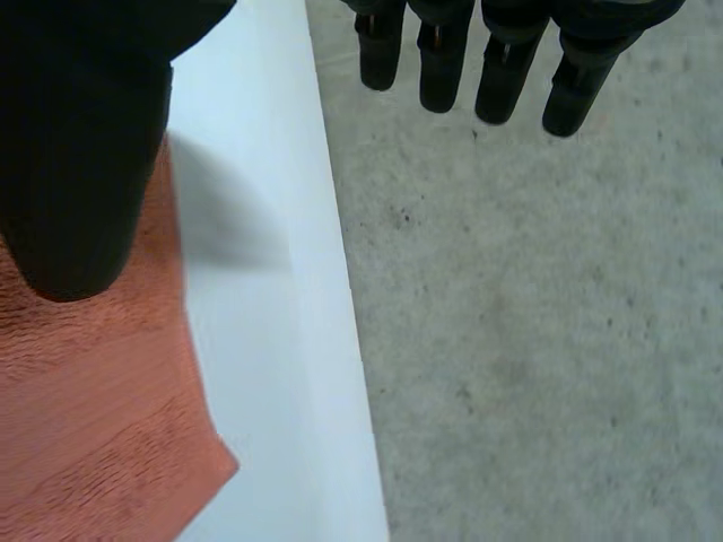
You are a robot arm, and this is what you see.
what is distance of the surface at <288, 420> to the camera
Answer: Approximately 28.7 cm.
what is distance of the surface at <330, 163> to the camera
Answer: Approximately 52.9 cm.
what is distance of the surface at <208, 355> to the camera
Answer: Approximately 21.3 cm.
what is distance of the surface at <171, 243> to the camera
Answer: Approximately 20.1 cm.
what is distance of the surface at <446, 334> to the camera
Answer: Approximately 48.6 cm.
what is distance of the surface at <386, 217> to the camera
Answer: Approximately 50.9 cm.
